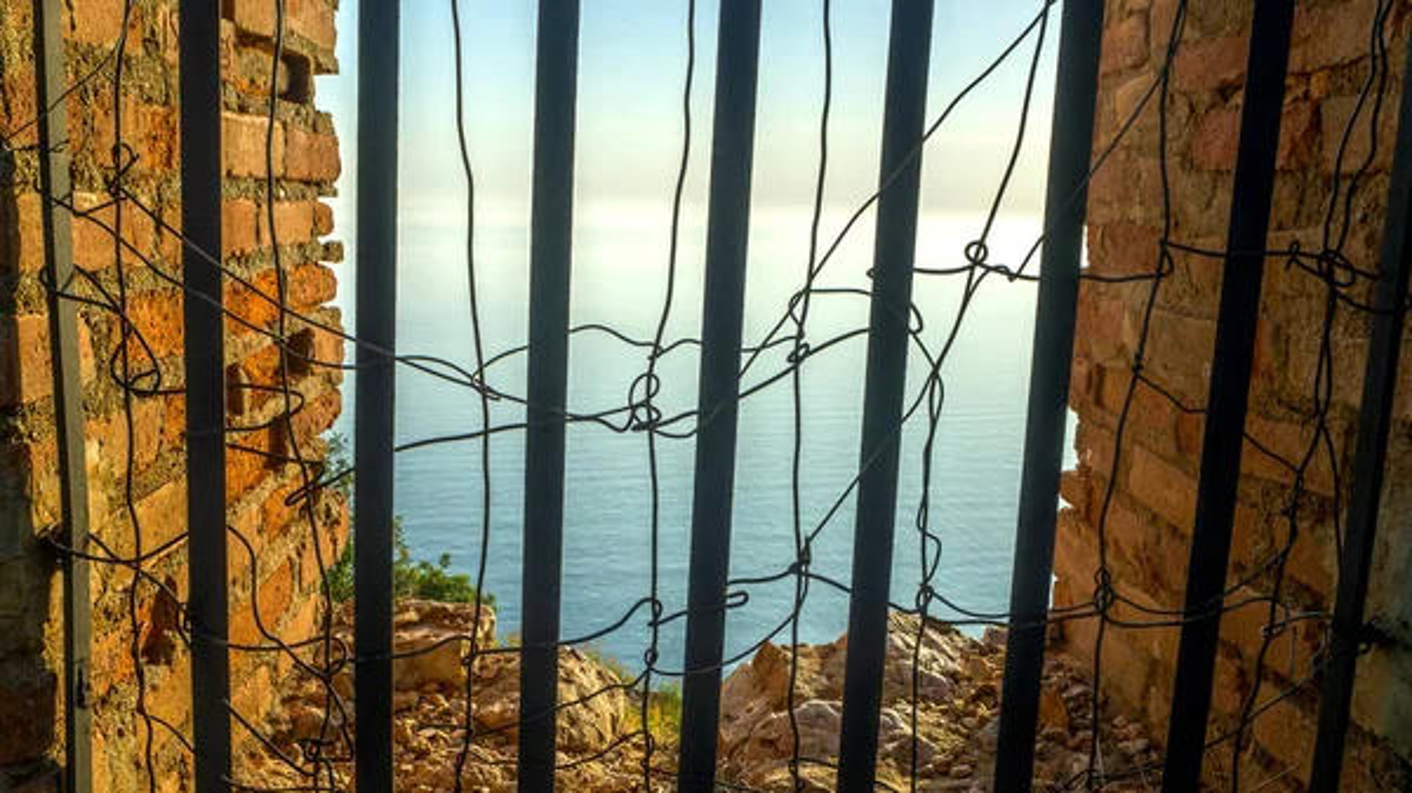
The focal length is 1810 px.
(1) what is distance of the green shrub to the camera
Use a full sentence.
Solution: The green shrub appears at a camera distance of 16.1 feet.
